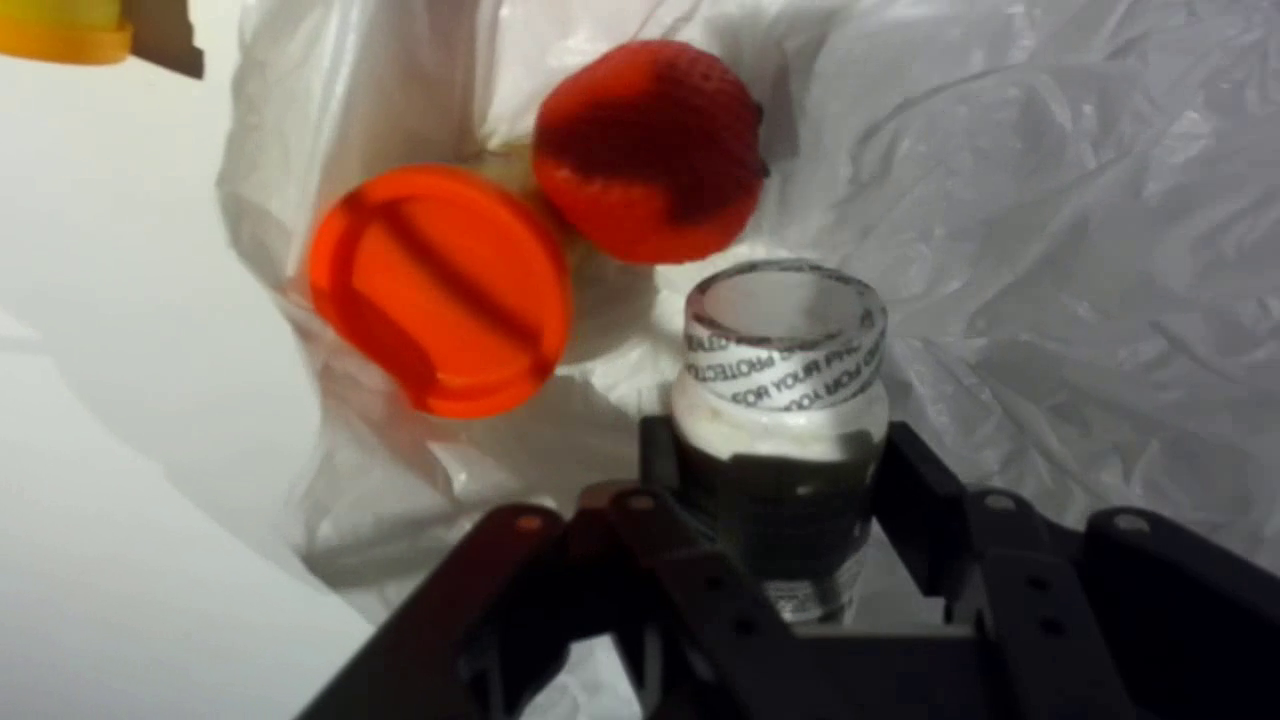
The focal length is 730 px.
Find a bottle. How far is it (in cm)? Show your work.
Location: (780, 401)
Edges: (677, 441), (884, 441)
Size in the image = 884 − 677 = 207 px
True size ≈ 4.1 cm
Depth = focal length × true size ÷ size in the image = 730 × 4.1 ÷ 207 = 14.5 cm
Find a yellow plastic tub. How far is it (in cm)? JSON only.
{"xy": [60, 31], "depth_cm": 15.3}
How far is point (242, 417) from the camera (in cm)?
24.6
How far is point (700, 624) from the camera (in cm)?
8.8
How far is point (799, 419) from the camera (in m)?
0.135
